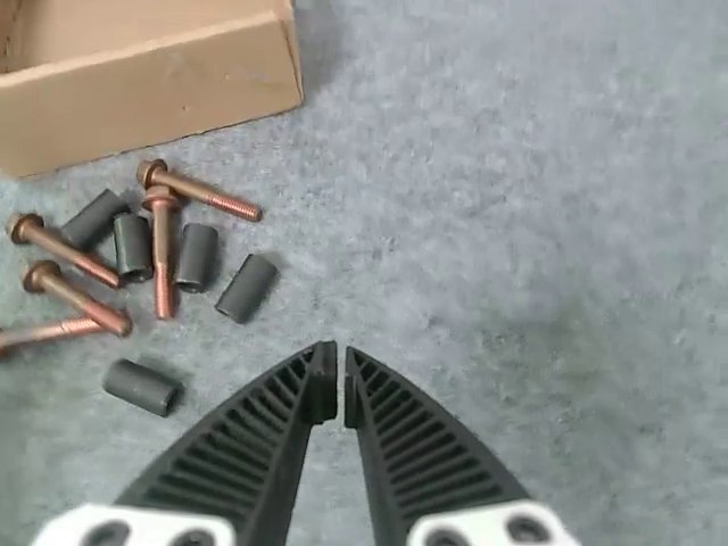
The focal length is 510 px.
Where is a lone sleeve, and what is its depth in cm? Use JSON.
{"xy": [145, 387], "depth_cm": 24.4}
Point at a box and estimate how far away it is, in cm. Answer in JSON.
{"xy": [149, 92], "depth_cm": 27.9}
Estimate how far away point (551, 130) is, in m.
0.31
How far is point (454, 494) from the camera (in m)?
0.08
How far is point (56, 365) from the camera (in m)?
0.27
